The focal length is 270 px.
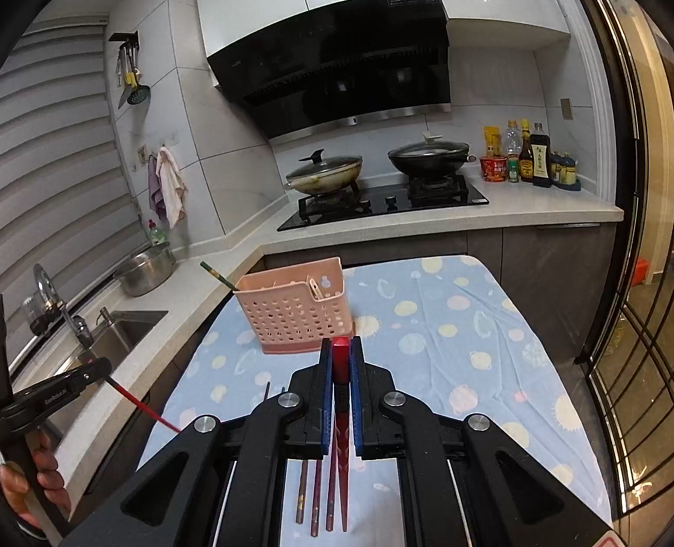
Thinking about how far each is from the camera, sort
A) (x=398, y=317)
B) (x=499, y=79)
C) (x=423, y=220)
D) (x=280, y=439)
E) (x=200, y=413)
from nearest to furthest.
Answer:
(x=280, y=439)
(x=200, y=413)
(x=398, y=317)
(x=423, y=220)
(x=499, y=79)

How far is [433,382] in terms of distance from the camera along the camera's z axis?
0.36m

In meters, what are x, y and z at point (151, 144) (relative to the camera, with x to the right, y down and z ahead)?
(-0.737, -0.517, 0.800)

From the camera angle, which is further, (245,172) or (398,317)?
(245,172)

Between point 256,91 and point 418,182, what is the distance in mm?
760

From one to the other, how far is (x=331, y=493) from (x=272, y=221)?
107.5 cm

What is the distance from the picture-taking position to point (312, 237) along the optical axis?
0.85 meters

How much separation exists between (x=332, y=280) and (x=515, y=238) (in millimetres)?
611

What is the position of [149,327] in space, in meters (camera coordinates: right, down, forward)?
(-0.501, 0.141, 0.589)

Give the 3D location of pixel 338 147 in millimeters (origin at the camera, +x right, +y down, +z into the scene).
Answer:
(4, -624, 1237)

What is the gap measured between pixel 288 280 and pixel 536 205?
784 mm

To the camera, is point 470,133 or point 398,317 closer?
point 398,317

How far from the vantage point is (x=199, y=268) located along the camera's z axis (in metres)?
0.87

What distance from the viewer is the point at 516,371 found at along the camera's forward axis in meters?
0.32

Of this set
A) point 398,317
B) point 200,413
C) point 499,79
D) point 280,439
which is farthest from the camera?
point 499,79

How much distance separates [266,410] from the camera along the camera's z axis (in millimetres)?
65

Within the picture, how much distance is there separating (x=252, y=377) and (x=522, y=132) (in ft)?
4.21

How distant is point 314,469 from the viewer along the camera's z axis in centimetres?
27.8

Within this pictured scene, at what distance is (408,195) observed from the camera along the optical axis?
0.97 metres

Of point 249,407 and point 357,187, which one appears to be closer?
point 249,407

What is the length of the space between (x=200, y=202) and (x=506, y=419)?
1.06 meters

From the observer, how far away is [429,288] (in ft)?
1.84

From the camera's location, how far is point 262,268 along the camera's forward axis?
931 mm
